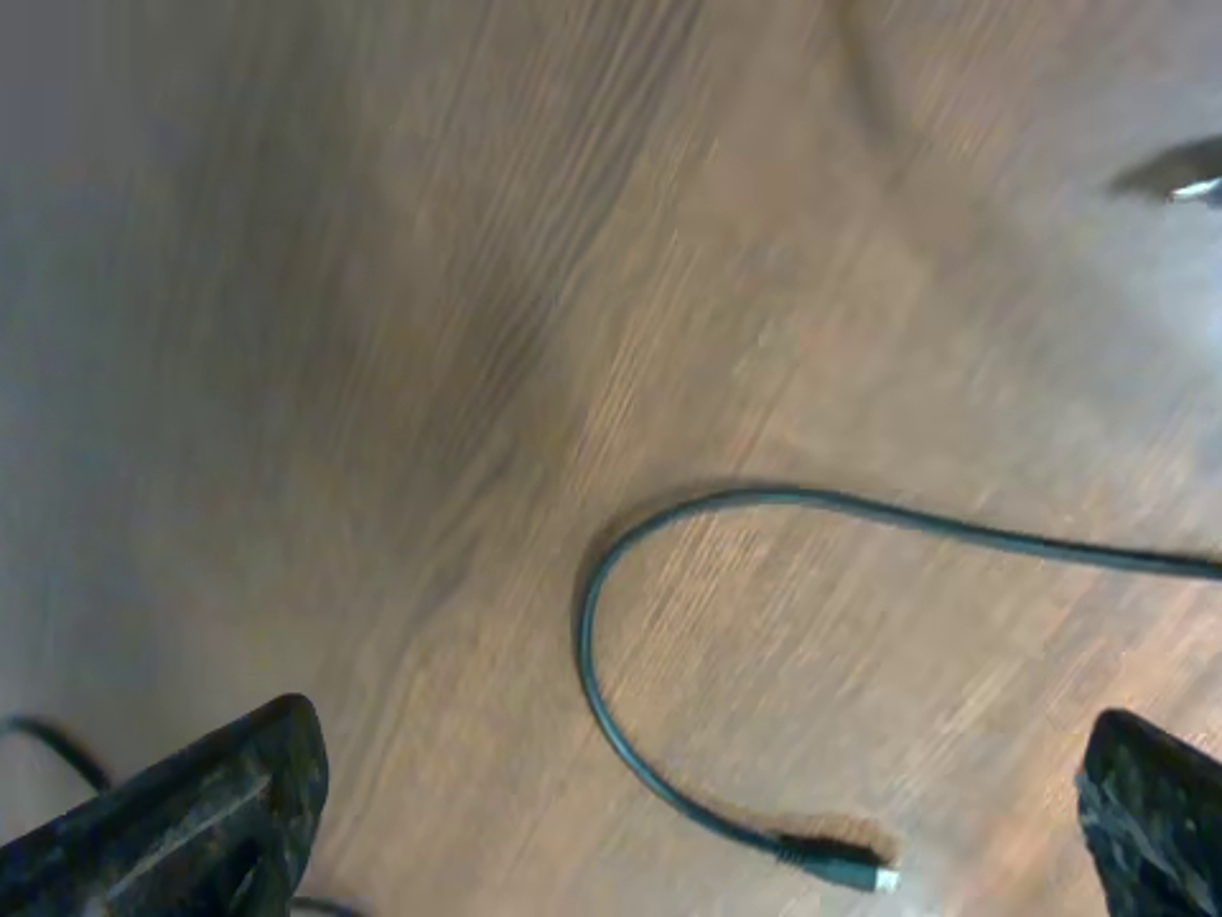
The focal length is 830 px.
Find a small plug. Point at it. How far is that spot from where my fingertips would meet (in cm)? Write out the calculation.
Where the fingertips would meet: at (709, 758), depth ≈ 9.5 cm
Small plug: at (828, 857), depth ≈ 31.6 cm
Forward = object depth − fingertip depth = 31.6 − 9.5 = 22.1 cm
Right of the fingertips ≈ 4.5 cm
Down from the fingertips ≈ 11.9 cm
Straight-line distance = √(forward² + right² + down²) = √(22.1² + 4.5² + 11.9²) = 25.5 cm
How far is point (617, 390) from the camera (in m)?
0.29
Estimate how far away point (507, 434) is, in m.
0.30
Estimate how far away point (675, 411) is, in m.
0.29
